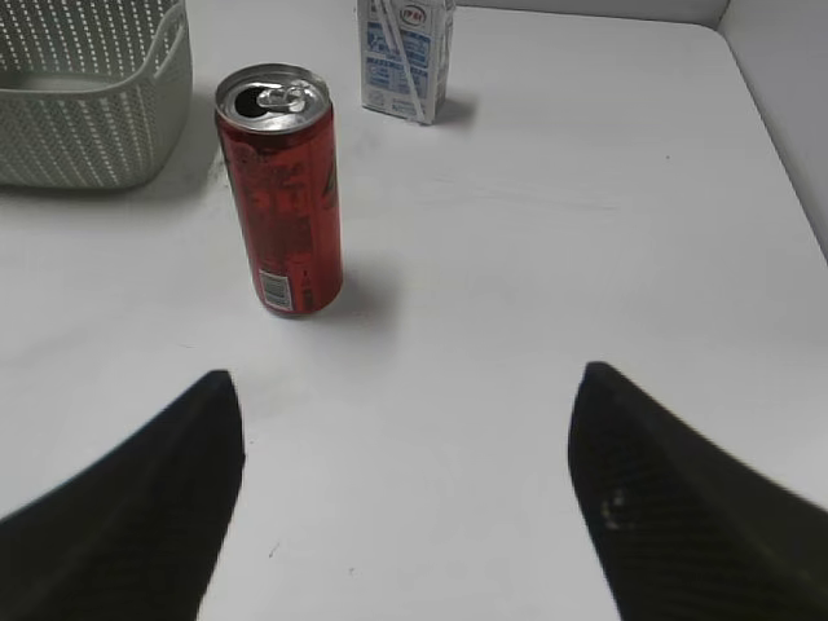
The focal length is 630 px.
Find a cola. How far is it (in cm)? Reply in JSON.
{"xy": [281, 192], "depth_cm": 30.4}
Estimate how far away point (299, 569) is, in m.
0.295
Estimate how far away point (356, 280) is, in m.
0.405
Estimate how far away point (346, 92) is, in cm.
52.8
